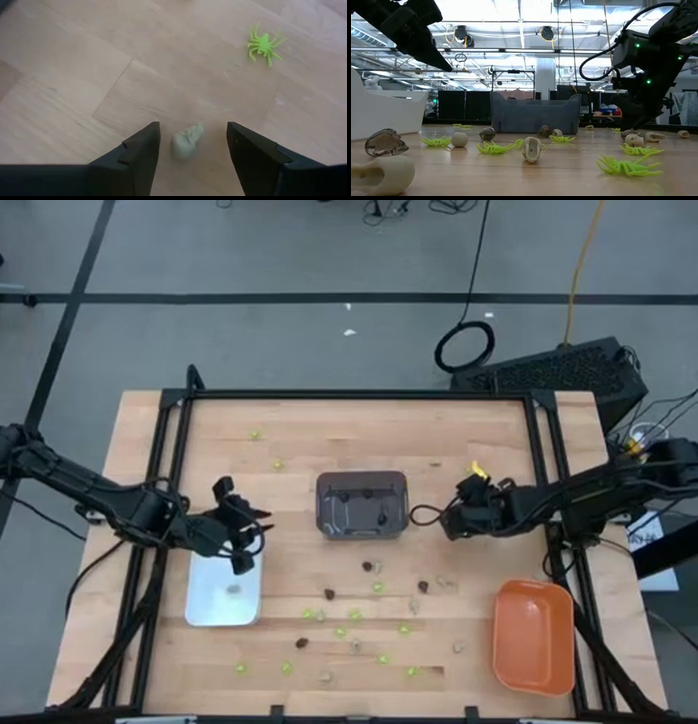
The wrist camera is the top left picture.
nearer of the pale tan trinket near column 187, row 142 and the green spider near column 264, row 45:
pale tan trinket
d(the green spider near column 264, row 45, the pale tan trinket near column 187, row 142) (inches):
4
